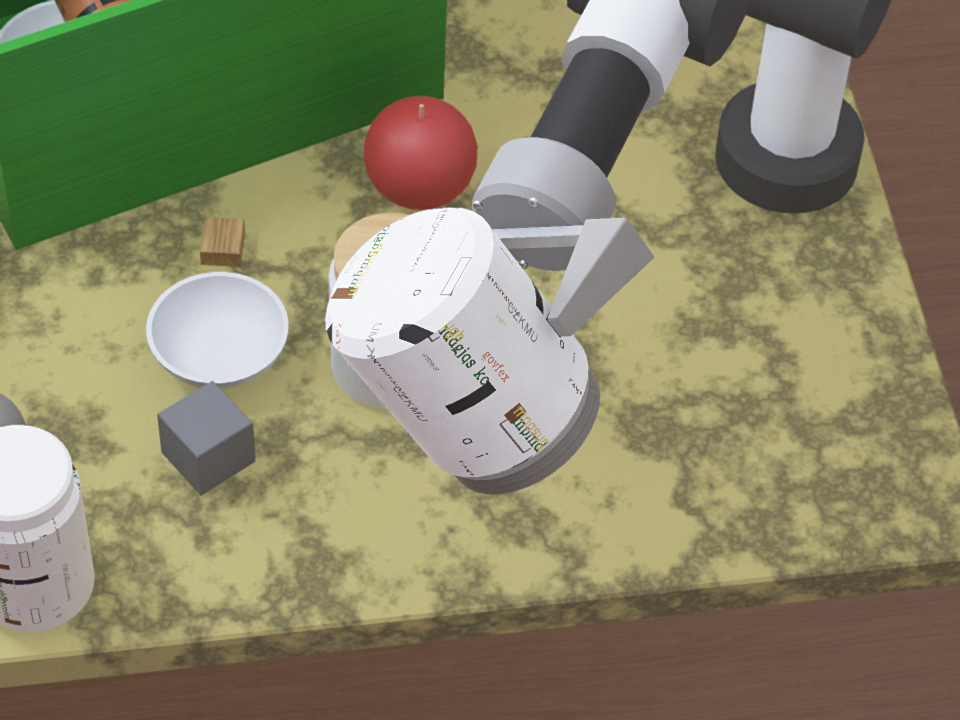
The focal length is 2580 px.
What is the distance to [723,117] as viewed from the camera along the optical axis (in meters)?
1.66

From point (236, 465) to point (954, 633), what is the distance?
0.93 metres

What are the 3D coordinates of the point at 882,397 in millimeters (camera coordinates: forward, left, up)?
(1567, -244, -23)

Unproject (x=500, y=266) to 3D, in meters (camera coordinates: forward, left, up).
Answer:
(1.137, -0.009, 0.041)

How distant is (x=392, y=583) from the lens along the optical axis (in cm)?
147.4

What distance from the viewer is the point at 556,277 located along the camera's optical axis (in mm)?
1616

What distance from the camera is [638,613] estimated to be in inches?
58.76

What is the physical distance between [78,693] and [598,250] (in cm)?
112.9

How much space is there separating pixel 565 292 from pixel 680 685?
3.561 ft

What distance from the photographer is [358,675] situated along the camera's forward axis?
2187 mm

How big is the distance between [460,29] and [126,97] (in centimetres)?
28.0

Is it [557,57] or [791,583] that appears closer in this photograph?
[791,583]

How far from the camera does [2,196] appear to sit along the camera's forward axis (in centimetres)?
158.9

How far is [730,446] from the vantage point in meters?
1.54

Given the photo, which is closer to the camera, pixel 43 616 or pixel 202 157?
pixel 43 616

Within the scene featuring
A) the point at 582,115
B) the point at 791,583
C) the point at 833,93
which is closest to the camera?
the point at 582,115

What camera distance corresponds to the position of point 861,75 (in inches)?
103.83
